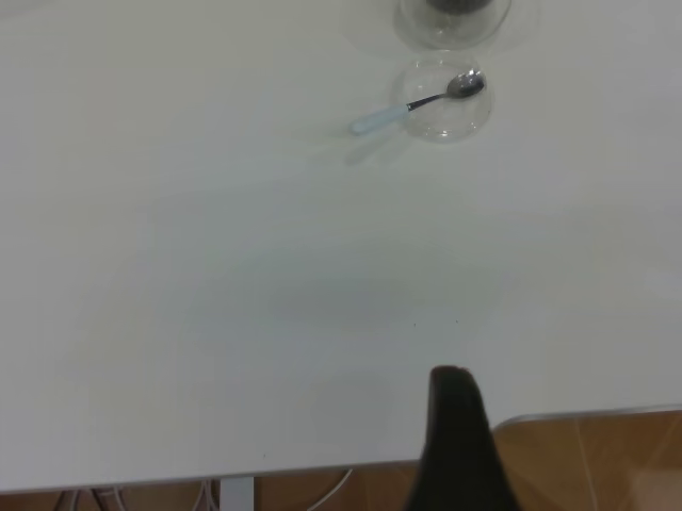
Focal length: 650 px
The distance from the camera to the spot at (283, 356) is 48 centimeters.
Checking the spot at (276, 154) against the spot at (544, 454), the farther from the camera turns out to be the spot at (544, 454).
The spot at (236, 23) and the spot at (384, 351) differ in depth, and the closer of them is the spot at (384, 351).
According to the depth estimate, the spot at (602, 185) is 54 centimeters from the camera.
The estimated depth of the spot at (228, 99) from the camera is 59 centimeters.
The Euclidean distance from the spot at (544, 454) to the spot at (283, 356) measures 87 centimeters.
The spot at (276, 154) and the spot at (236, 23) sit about 16 centimeters from each other.
